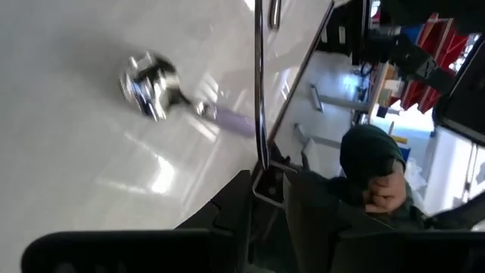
Quick one: fingertip distance to the lavender handle seen at x=233, y=121 in millimeters? Answer: 127mm
